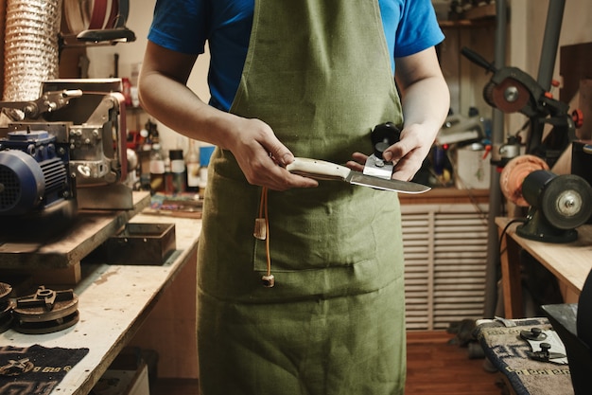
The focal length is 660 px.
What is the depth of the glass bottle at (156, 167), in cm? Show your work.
Edge pixels: (157, 142), (157, 192)
True span ≈ 26.6 cm
Apparent span = 192 − 142 = 50 px
Depth = focal length × true span / apparent span = 660 × 26.6 / 50 = 351.1 cm
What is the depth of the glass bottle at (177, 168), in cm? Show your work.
Edge pixels: (176, 149), (179, 193)
True span ≈ 23.8 cm
Apparent span = √((179 − 176)² + (193 − 149)²) = 44 px
Depth = focal length × true span / apparent span = 660 × 23.8 / 44 = 357.0 cm
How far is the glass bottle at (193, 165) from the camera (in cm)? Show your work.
Edge pixels: (191, 139), (193, 191)
True span ≈ 28.0 cm
Apparent span = √((193 − 191)² + (191 − 139)²) = 52 px
Depth = focal length × true span / apparent span = 660 × 28.0 / 52 = 355.4 cm
